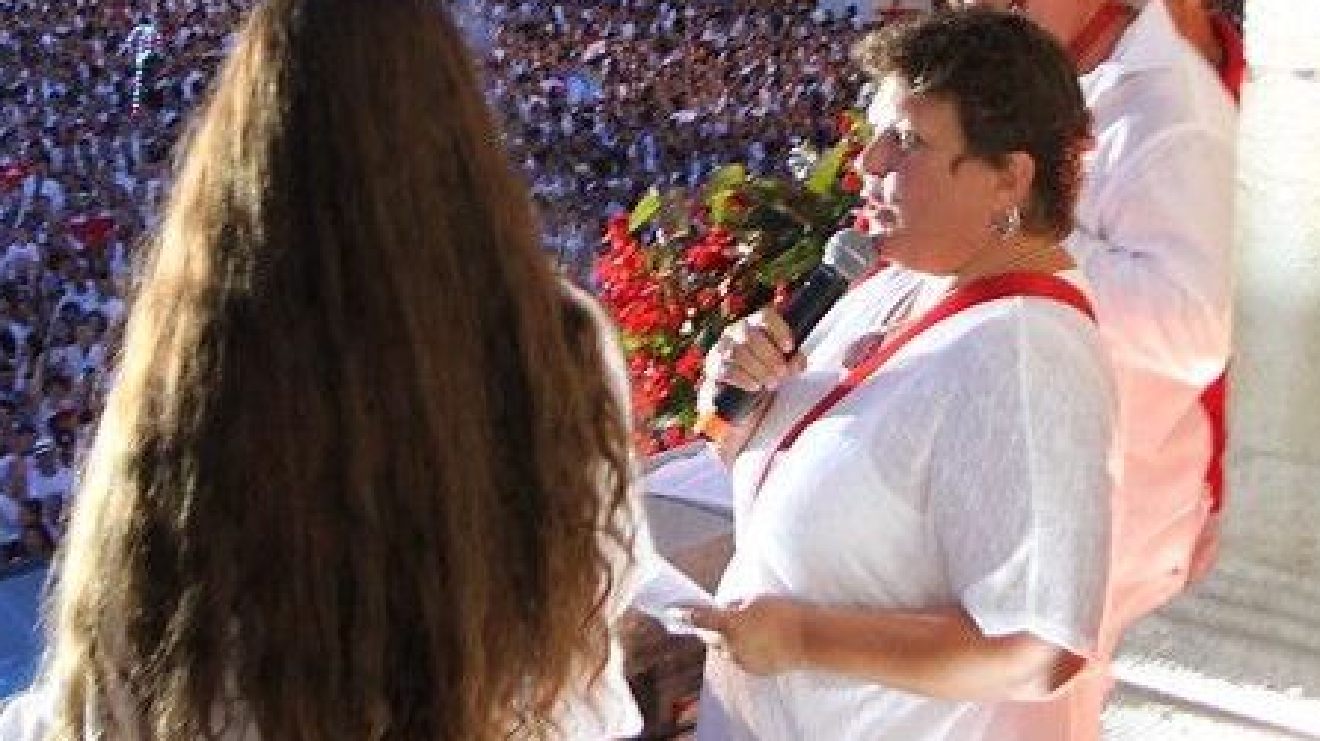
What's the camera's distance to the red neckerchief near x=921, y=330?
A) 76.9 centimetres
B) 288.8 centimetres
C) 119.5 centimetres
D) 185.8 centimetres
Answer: B) 288.8 centimetres
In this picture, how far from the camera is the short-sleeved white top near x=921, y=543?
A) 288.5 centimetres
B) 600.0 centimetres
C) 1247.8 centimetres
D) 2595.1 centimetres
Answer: A) 288.5 centimetres
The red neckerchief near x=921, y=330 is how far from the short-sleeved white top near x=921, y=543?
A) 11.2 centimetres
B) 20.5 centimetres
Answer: B) 20.5 centimetres
